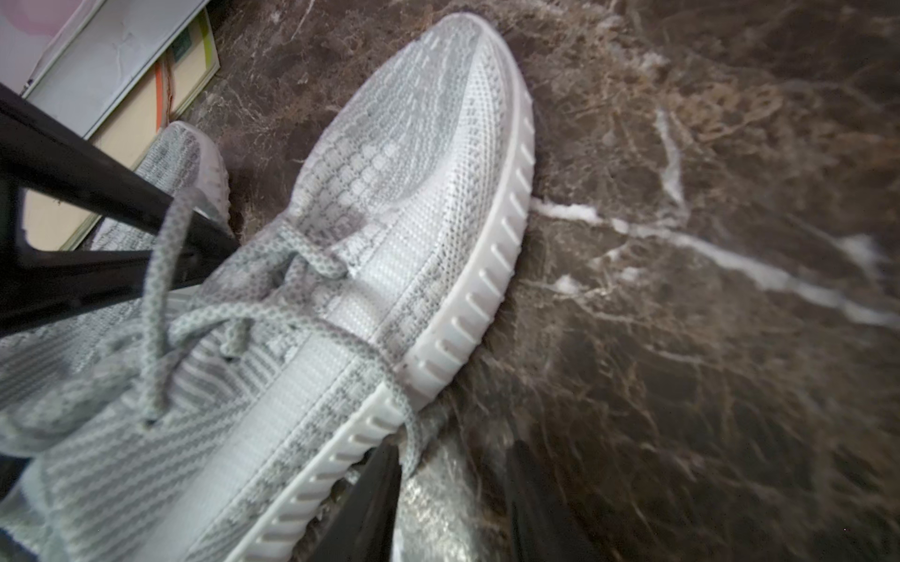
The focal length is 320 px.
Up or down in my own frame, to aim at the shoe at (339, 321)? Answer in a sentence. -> For pointing at the shoe at (339, 321), the required shift in the wrist image is up.
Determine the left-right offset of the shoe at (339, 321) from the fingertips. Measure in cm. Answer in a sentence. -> I need to move sideways to line up with the shoe at (339, 321), and the move is 3.4 centimeters left.
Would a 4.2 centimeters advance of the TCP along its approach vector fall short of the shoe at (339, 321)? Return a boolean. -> false
